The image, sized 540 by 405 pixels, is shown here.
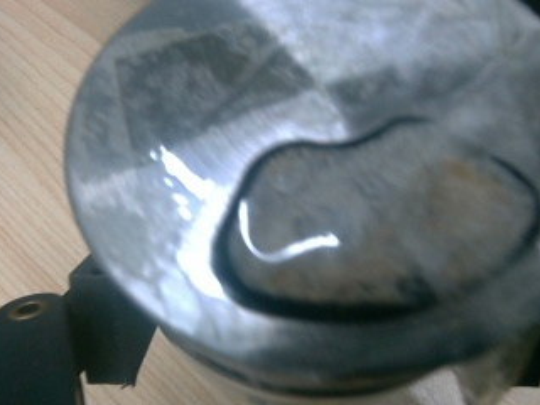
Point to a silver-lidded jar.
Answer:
(345, 194)

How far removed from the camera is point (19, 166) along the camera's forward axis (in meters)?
0.157

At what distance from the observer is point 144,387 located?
11.1 centimetres

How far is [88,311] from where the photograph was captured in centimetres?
6.9

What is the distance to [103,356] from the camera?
0.229 feet

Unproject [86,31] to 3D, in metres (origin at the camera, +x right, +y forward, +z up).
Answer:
(-0.102, 0.201, 0.095)

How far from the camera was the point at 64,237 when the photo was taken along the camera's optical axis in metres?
0.138

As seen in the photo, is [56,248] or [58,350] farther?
[56,248]

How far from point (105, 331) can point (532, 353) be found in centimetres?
8.5

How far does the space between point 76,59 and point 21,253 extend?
108 mm

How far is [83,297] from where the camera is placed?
0.227ft

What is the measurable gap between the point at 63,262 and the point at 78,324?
0.075m

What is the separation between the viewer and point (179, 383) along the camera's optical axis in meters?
0.108

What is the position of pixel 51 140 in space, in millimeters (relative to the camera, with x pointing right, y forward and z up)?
(-98, 163, 28)

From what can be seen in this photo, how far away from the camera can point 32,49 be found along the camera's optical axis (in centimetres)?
19.7

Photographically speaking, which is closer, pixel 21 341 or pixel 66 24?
pixel 21 341

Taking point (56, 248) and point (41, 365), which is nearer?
point (41, 365)
